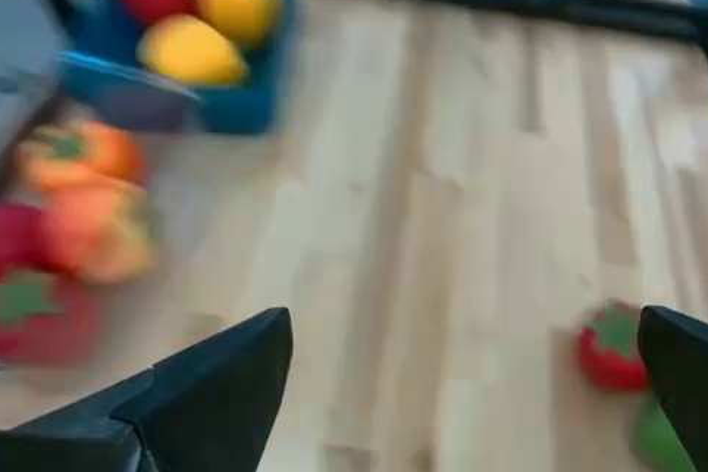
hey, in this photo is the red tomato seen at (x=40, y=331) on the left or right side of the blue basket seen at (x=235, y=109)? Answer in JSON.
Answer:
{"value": "left"}
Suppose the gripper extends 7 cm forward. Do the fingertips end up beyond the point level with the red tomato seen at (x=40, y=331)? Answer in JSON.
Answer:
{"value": false}
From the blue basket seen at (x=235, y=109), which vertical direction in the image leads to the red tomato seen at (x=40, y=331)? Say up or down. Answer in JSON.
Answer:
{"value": "down"}
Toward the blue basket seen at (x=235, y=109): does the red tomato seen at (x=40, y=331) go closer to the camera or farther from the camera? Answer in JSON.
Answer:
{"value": "farther"}
